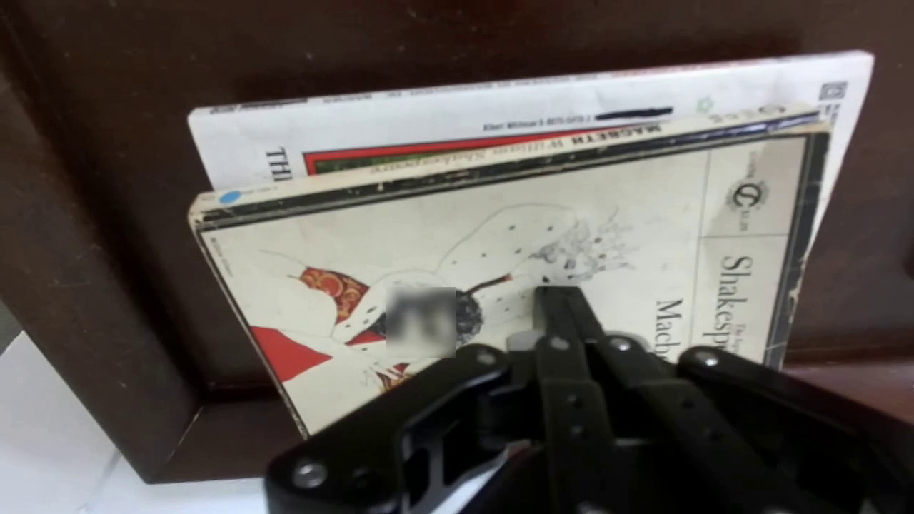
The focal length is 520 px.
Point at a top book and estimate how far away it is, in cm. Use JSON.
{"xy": [643, 185], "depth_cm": 14.6}
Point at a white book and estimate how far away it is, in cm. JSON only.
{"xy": [428, 114], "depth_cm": 15.0}
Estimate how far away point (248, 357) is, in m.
0.241
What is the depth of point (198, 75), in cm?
16.5
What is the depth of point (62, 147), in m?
0.173
